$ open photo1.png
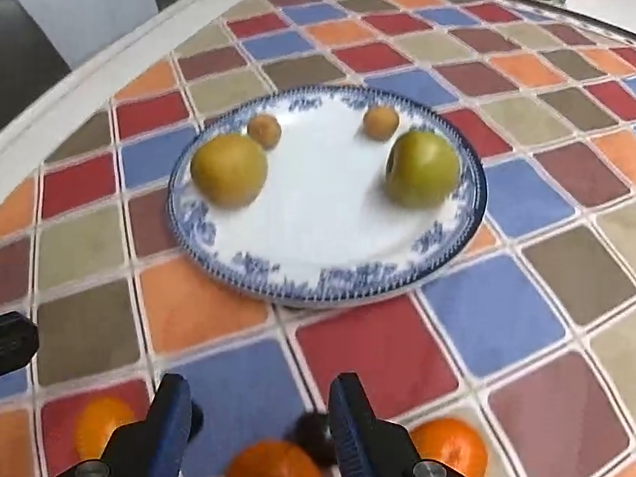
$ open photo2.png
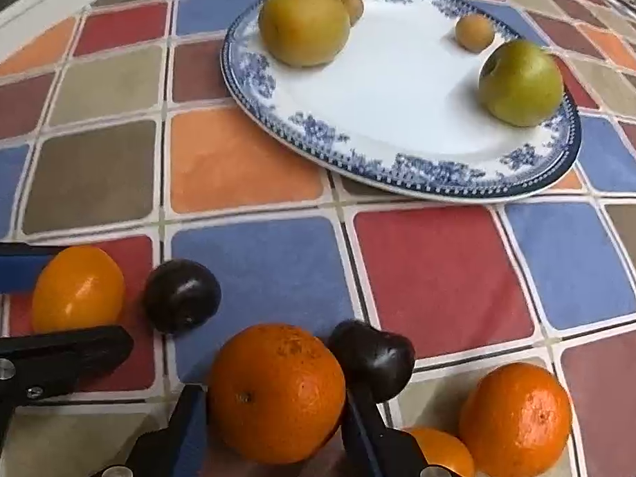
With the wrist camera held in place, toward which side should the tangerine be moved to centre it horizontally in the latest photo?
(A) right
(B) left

A

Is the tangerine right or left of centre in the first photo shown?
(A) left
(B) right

A

